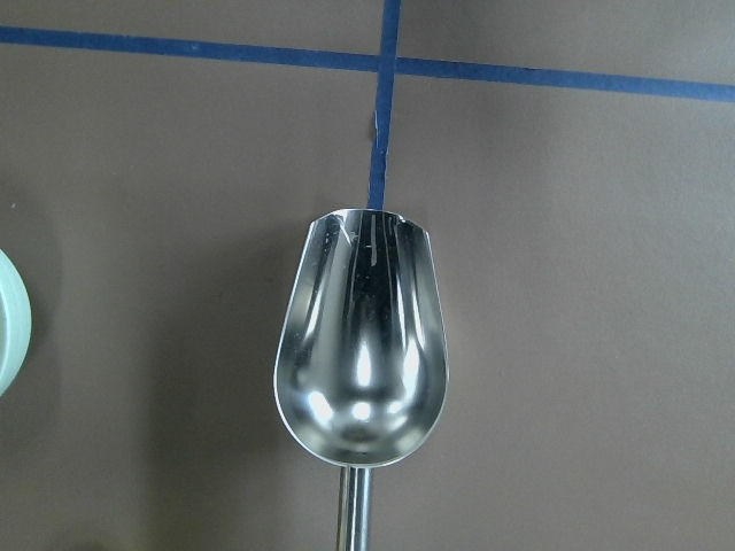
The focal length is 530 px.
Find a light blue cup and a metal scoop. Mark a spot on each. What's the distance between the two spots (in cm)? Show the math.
Light blue cup: at (14, 297), depth: about 29.3 cm
Metal scoop: at (361, 362), depth: about 30.9 cm
Difference across the image: about 19.5 cm
Depth difference = 30.9 - 29.3 = 1.6 cm
Straight-line distance = sqrt(difference across the image^2 + depth difference^2) = sqrt(19.5^2 + 1.6^2) = 19.6 cm
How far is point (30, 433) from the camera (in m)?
0.338
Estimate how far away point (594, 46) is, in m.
0.329
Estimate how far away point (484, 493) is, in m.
0.342
